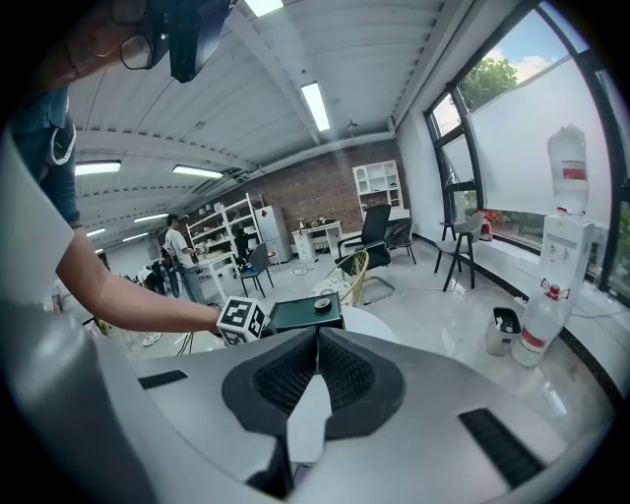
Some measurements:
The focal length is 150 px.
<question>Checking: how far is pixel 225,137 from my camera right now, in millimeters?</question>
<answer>2425</answer>
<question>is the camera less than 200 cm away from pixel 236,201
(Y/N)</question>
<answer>N.</answer>
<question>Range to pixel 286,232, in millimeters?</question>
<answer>4851</answer>
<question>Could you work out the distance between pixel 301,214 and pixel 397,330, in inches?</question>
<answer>163.7</answer>
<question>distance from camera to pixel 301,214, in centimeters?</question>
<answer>464.7</answer>
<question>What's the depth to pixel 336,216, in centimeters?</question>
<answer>445.2</answer>
